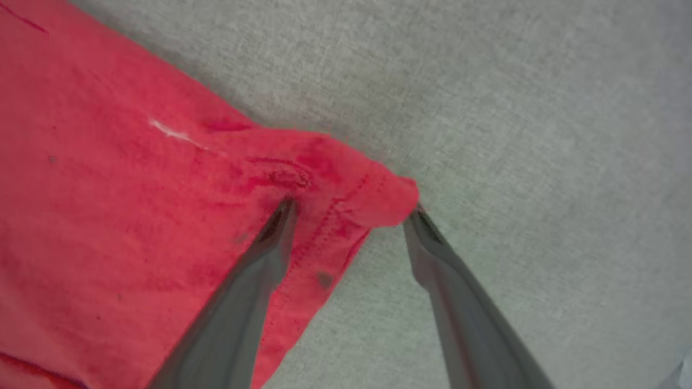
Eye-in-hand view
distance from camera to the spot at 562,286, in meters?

0.128 meters

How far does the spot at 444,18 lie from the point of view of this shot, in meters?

0.090 meters

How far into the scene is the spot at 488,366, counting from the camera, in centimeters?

5.4 centimeters

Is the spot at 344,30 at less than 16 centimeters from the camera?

yes

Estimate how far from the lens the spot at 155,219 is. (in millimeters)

101 millimeters

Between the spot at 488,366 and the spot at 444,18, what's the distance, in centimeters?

10.3 centimeters

